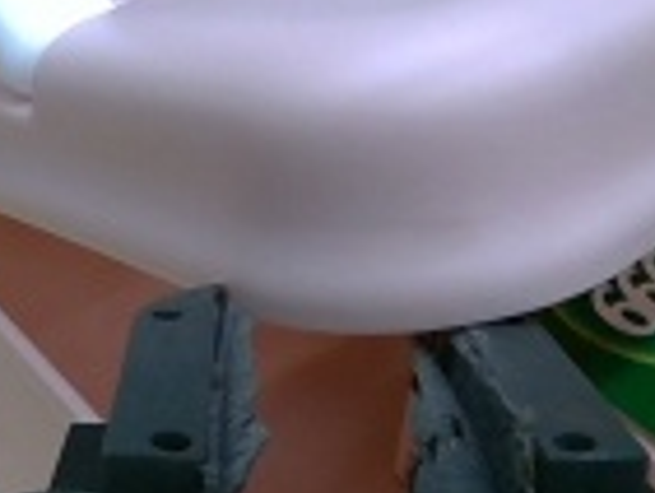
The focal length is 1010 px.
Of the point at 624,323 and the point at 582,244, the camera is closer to the point at 582,244.
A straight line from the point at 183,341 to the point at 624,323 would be 0.191 meters long.
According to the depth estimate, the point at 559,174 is 0.106 meters from the camera.
